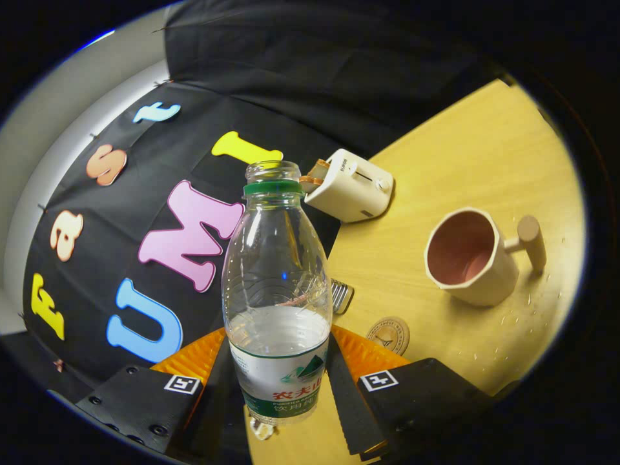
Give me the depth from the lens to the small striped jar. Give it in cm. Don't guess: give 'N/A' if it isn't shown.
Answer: N/A
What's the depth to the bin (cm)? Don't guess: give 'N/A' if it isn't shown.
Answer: N/A
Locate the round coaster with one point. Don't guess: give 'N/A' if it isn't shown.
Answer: (389, 334)
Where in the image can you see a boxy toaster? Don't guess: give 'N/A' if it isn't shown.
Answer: (351, 186)
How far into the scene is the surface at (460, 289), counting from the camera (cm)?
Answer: 13.2 centimetres
